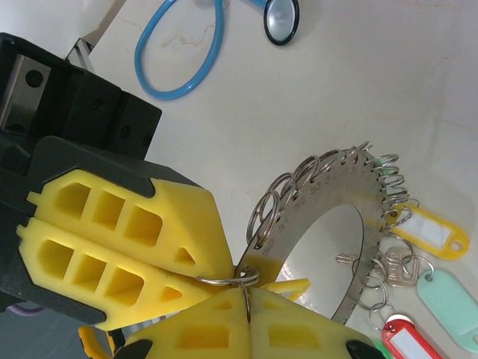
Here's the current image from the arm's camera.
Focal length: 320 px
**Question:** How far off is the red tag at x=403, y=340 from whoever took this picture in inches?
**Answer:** 7.7

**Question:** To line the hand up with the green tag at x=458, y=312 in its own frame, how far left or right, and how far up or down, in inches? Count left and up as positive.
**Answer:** -4.8, -2.9

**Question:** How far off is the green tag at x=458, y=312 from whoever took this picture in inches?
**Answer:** 7.2

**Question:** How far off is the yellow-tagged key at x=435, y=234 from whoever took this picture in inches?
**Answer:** 7.8

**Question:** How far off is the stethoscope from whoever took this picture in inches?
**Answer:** 11.4

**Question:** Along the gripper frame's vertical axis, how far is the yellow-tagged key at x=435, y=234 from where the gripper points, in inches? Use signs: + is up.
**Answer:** -1.6

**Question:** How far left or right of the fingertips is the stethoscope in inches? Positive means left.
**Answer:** -1.0

